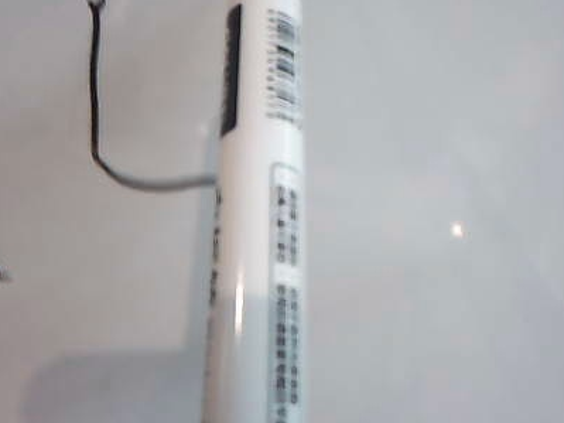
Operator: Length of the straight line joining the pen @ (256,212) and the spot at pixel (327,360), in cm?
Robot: 14.6 centimetres
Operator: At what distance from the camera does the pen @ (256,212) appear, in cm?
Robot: 10.5 centimetres
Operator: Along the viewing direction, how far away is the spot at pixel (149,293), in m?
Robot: 0.244 metres
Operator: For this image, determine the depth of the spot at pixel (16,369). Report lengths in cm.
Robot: 28.4 centimetres
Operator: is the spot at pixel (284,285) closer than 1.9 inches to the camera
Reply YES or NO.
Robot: NO
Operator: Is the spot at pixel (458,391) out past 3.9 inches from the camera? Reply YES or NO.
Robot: YES
